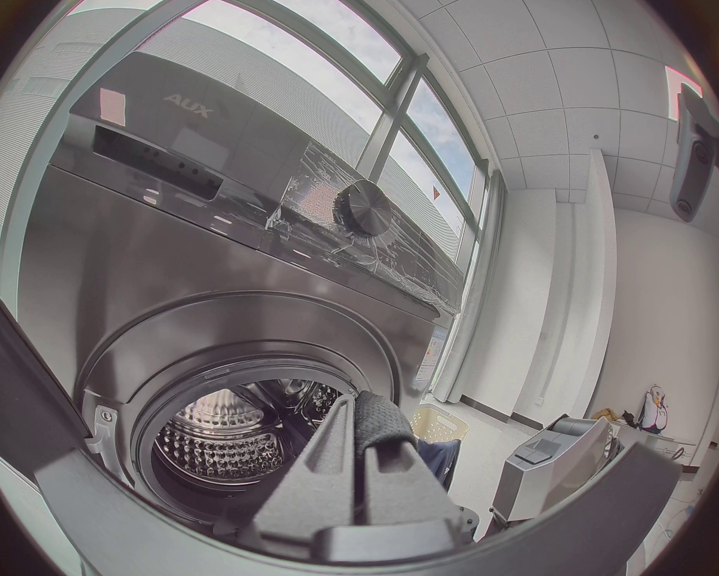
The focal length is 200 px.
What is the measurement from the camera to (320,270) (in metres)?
0.198

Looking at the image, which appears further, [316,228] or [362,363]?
[362,363]

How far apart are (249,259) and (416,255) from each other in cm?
21.8

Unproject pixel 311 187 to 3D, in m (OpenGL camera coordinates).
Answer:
(-0.044, 0.093, -0.173)

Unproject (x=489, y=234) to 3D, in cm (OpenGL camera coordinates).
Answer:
(151.0, 62.0, -206.6)

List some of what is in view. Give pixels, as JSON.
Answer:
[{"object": "cloth", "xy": [378, 415]}]

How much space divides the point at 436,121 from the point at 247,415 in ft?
7.596

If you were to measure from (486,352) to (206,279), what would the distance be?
250.5cm

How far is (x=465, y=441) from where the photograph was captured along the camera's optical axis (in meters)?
1.202

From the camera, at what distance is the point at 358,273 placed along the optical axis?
22.5 centimetres

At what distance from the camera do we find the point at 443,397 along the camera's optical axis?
1.942 m

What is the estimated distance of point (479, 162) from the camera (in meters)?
2.056

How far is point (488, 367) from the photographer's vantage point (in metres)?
1.922

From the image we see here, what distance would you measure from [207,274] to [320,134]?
1.127 metres

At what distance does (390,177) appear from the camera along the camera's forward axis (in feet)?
4.018

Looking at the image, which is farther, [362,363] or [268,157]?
[362,363]

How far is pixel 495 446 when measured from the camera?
45.61 inches

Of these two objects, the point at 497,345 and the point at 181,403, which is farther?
the point at 497,345
